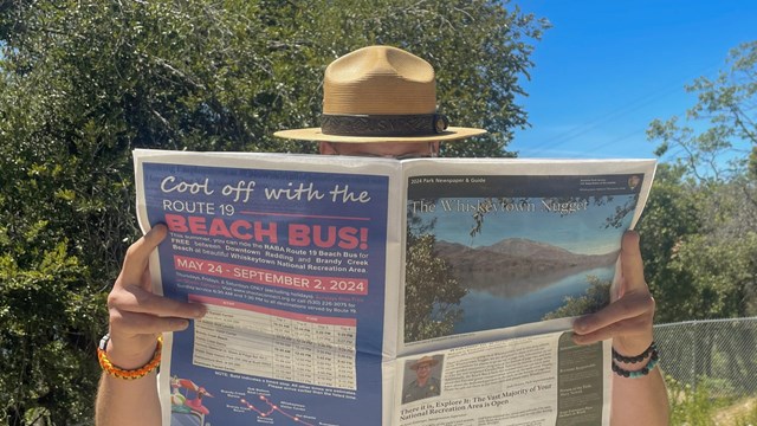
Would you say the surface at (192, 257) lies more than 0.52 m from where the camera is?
Yes.
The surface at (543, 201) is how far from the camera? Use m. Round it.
Approximately 1.2 m.
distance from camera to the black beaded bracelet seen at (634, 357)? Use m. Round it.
Approximately 1.4 m.
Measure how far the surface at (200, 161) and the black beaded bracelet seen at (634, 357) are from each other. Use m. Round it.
Approximately 0.6 m.
